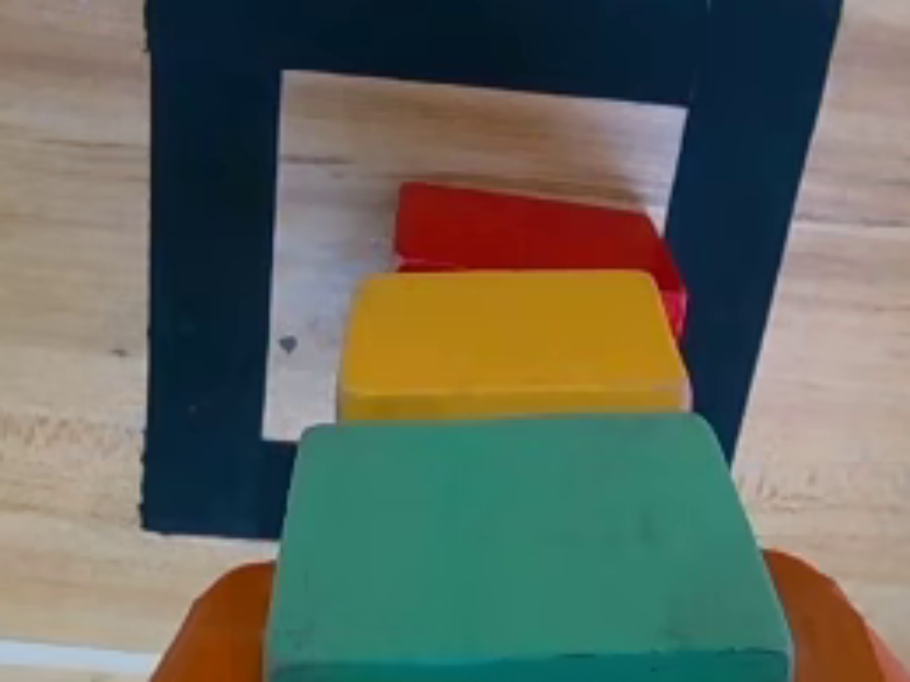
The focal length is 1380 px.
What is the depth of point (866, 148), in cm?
21.4
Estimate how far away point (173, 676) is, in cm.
11.9
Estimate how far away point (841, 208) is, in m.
0.22
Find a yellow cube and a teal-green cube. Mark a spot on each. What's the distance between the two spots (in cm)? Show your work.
Yellow cube: pixel (446, 344), depth ≈ 15.5 cm
Teal-green cube: pixel (533, 641), depth ≈ 11.0 cm
Difference across the image ≈ 3.0 cm
Depth difference = 15.5 - 11.0 = 4.5 cm
Straight-line distance = √(difference across the image² + depth difference²) = √(3.0² + 4.5²) = 5.4 cm
